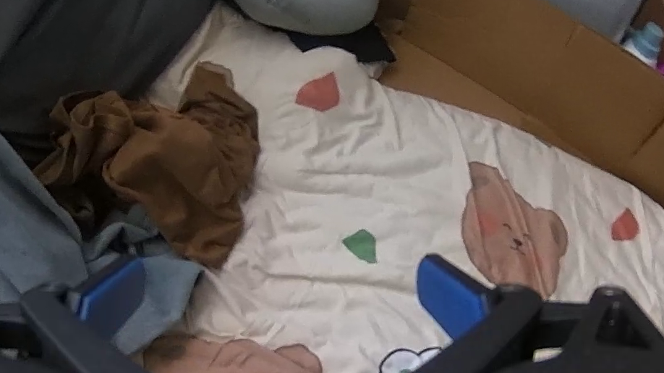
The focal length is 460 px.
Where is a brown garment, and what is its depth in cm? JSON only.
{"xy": [186, 164], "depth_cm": 53.2}
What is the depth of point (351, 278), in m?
0.561
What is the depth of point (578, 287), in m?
0.550
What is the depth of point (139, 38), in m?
0.608
